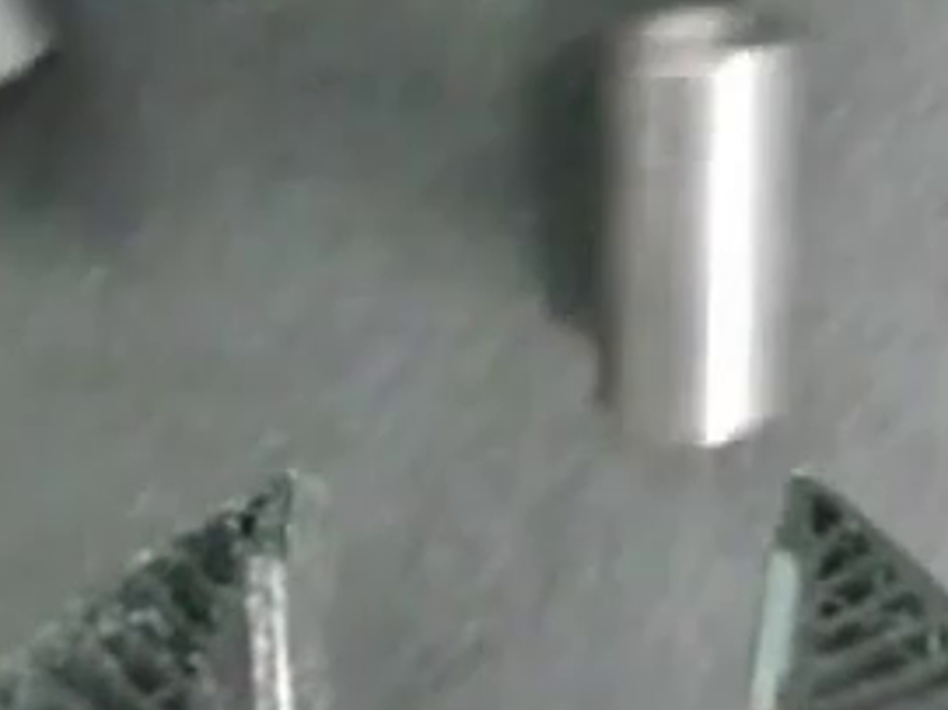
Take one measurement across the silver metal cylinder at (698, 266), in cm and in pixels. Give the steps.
Real size: about 3.9 cm
Endpoints: (694, 446), (706, 6)
Size in pixels = sqrt((706 - 694)^2 + (446 - 6)^2) = 440 px
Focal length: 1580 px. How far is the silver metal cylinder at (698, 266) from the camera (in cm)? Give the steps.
Depth = focal length * real size / size in pixels = 1580 * 3.9 / 440 = 14.0 cm
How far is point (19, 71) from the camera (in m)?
0.146
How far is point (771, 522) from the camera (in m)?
0.161
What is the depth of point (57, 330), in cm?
15.5
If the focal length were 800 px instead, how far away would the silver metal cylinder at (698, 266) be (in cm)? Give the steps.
Depth = focal length * real size / size in pixels = 800 * 3.9 / 440 = 7.1 cm
